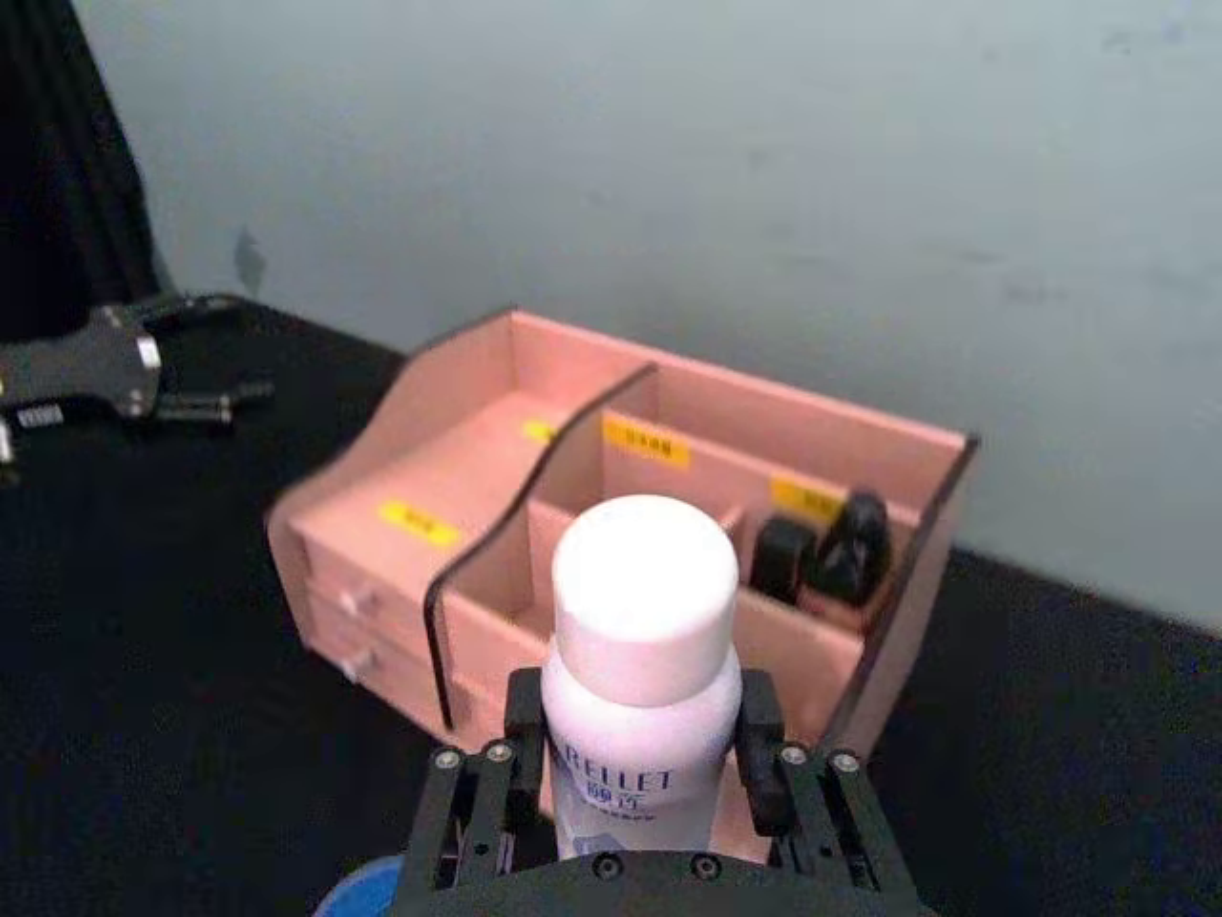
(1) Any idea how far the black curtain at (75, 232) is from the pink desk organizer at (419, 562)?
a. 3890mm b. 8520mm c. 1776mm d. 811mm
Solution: d.
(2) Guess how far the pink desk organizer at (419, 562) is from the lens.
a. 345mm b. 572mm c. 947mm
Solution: a.
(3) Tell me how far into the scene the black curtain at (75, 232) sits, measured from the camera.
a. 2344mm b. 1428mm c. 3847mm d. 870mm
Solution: d.
